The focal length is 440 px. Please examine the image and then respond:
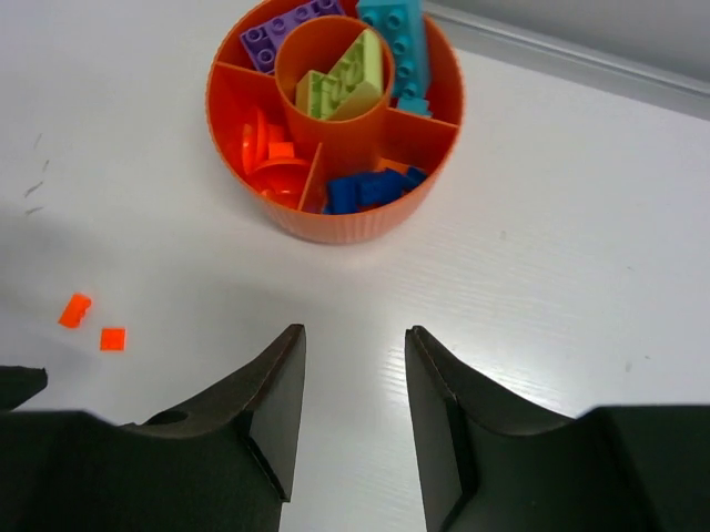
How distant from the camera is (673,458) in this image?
32 millimetres

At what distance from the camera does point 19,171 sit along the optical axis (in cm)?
33.5

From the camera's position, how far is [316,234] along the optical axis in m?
0.276

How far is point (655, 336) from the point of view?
326 millimetres

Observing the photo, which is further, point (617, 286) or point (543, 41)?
point (543, 41)

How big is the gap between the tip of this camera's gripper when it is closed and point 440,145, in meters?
0.162

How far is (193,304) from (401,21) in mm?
234

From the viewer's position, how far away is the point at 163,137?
0.342 metres

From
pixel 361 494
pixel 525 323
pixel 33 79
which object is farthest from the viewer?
pixel 33 79

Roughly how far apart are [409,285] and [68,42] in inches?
13.43

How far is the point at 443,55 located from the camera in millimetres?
264

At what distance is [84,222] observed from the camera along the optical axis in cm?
33.0

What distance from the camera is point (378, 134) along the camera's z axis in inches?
10.21

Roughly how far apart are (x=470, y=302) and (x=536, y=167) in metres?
0.121

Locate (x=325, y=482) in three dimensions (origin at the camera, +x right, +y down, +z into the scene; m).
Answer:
(-0.026, 0.148, 0.304)

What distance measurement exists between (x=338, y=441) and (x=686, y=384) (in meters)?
0.260

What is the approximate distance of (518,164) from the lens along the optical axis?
0.345 meters

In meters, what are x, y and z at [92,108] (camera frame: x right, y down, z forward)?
(-0.216, -0.131, 0.345)

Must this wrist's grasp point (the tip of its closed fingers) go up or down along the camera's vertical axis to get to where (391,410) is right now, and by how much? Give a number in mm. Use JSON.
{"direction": "down", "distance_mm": 78}

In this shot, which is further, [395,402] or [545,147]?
[545,147]

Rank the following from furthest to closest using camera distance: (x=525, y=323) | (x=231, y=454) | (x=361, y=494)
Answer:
(x=525, y=323), (x=361, y=494), (x=231, y=454)

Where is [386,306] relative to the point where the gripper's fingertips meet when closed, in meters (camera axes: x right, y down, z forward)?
(0.020, 0.004, 0.176)

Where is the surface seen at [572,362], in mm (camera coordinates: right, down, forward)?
(155, 68, 321)

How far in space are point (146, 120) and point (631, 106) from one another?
0.394 meters

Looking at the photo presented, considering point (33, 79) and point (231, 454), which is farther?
point (33, 79)

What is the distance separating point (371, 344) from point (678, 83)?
0.342m

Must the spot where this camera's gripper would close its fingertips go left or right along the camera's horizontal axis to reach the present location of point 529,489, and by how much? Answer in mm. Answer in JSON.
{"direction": "right", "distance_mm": 23}
